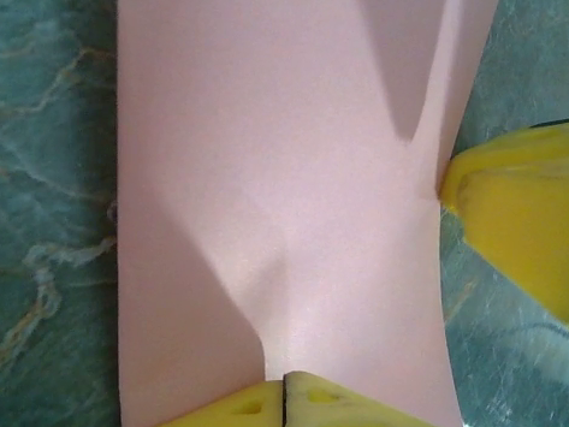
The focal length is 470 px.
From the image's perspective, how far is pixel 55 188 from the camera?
2.41 inches

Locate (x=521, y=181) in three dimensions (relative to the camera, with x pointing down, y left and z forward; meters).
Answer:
(-0.007, -0.052, 0.103)

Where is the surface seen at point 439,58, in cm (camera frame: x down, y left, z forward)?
(-4.0, -4.0, 12.3)

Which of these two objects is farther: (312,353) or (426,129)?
(426,129)

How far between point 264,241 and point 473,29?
0.095 meters

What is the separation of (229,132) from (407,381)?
94mm

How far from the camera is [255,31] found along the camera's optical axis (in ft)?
0.258

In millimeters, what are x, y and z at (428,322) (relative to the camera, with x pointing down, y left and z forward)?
(32, -43, 139)

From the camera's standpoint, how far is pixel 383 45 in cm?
10.4

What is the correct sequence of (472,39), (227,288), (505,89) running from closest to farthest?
1. (227,288)
2. (472,39)
3. (505,89)

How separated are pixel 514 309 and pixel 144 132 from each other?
0.174 meters

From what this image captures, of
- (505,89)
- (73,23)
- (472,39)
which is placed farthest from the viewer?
(505,89)

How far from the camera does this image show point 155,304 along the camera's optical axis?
0.237ft

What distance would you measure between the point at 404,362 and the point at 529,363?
11.7 centimetres

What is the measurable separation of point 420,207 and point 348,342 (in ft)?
0.136

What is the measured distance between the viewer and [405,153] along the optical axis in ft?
0.383

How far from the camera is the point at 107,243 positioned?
67mm

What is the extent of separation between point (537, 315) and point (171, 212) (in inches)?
7.82

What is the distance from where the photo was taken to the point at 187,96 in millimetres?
72

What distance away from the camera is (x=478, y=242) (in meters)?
0.113

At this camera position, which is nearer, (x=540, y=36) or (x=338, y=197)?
(x=338, y=197)

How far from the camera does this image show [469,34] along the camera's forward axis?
13.4cm
